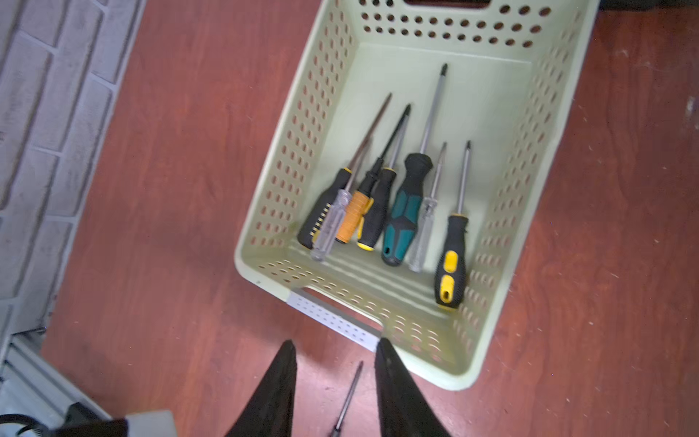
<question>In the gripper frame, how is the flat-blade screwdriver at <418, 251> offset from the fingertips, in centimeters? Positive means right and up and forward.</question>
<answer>8.4, -5.6, 14.2</answer>
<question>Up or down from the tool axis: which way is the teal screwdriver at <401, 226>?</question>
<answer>down</answer>
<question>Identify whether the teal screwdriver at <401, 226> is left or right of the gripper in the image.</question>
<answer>right</answer>
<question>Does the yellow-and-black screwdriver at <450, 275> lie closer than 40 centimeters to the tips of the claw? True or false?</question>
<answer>True</answer>
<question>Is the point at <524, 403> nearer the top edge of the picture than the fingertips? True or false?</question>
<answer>False</answer>
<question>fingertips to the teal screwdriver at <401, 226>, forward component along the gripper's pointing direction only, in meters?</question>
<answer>0.144</answer>
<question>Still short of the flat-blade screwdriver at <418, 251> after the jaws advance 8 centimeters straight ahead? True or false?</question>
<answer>True</answer>
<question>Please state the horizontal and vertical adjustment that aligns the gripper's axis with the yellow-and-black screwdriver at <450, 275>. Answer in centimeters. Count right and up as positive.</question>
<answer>10.4, -6.0</answer>
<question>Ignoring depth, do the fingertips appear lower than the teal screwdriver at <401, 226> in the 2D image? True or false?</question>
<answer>True</answer>
